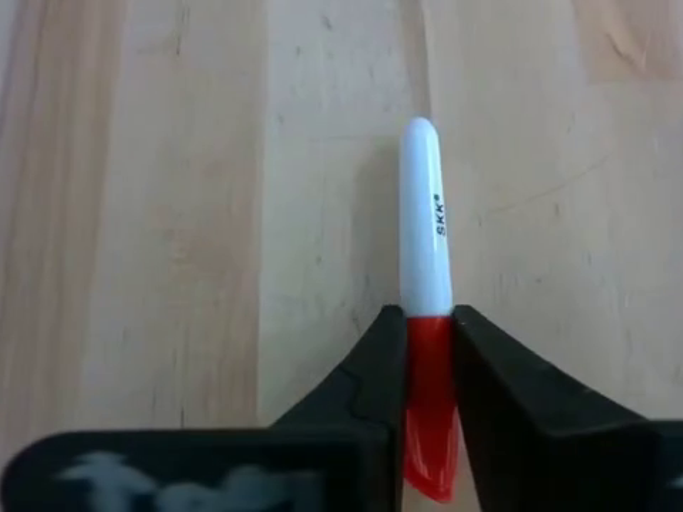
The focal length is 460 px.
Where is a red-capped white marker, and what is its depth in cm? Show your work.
Position in the image: (426, 283)
Endpoints: (405, 310), (452, 309)
Apparent size = √((452 − 405)² + (310 − 309)²) = 47 px
Physical size ≈ 1.0 cm
Distance = focal length × physical size ÷ apparent size = 460 × 1.0 ÷ 47 = 9.8 cm
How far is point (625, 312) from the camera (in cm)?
10.2
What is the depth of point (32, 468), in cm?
3.5
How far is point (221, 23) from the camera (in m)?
0.122
